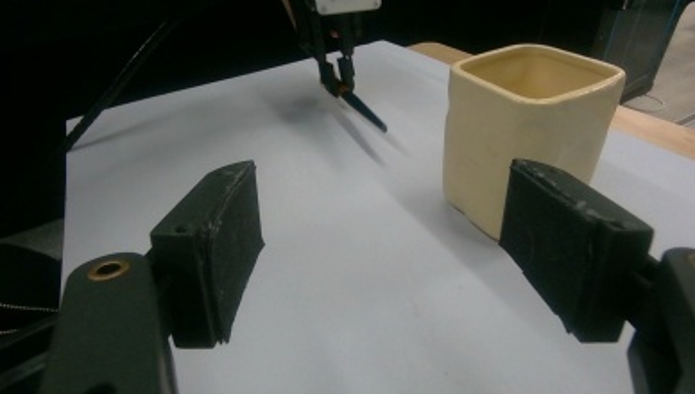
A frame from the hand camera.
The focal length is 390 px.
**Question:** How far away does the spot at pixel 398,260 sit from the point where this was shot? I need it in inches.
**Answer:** It's roughly 10.8 in from the lens.

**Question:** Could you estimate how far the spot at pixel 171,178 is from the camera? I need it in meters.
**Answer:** About 0.392 m.

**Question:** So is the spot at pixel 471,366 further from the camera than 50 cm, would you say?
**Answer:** nope

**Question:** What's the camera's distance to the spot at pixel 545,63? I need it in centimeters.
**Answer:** Roughly 27.3 cm from the viewpoint.

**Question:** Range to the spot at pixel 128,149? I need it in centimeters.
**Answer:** It's 44.8 cm away.

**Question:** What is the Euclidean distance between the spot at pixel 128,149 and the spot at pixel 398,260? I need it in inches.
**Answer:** I'd say 13.8 in.

